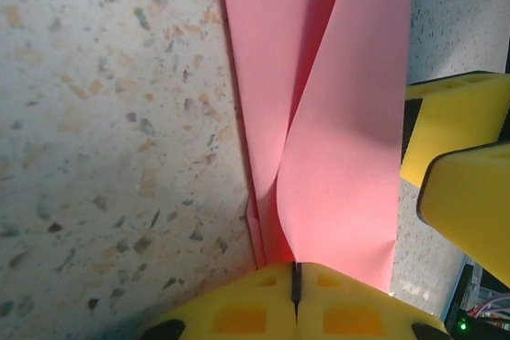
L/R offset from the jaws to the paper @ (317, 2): Right: 0.5 centimetres.
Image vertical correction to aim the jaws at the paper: Up.
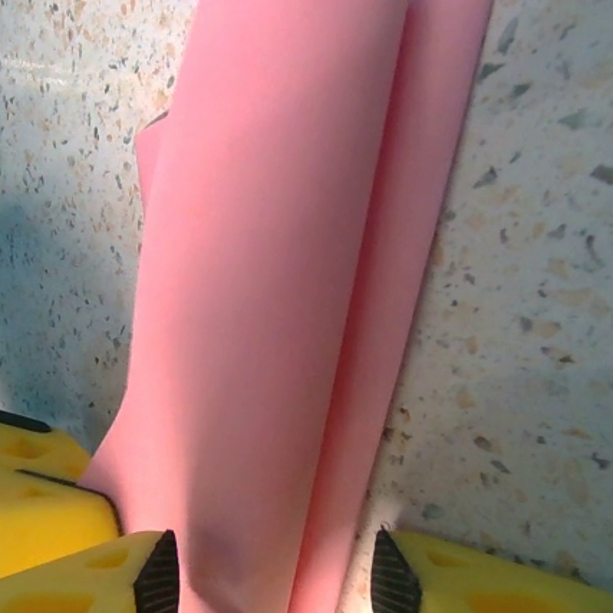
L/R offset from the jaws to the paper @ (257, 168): Left: 0.3 centimetres.
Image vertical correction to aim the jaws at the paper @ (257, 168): Up.
